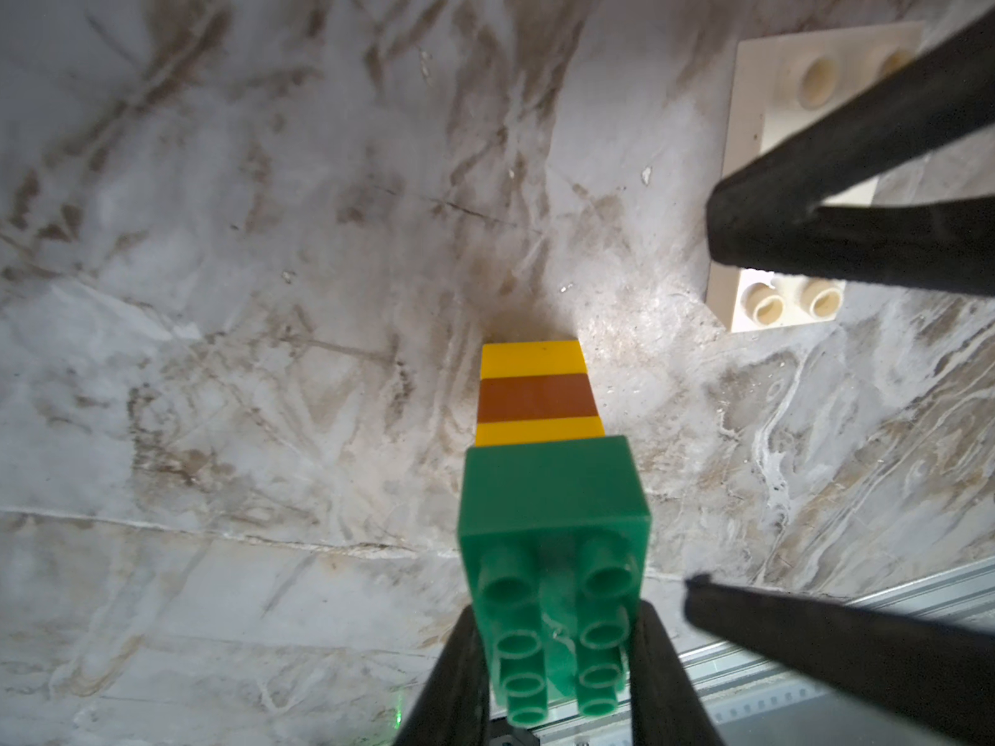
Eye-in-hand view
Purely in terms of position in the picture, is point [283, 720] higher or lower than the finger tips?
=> lower
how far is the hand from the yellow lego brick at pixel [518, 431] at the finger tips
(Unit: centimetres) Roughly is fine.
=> 4 cm
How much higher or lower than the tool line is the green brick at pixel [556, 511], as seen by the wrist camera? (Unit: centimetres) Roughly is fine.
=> 4 cm up
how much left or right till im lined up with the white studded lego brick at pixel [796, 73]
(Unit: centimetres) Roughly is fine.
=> 5 cm to the right
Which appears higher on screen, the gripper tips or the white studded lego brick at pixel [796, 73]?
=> the white studded lego brick at pixel [796, 73]
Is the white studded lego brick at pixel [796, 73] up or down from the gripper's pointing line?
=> up
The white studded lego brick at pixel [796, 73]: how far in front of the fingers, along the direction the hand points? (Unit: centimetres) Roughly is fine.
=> 4 cm
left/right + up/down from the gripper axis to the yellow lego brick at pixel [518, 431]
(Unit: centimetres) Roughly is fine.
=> 1 cm to the left, then 3 cm up
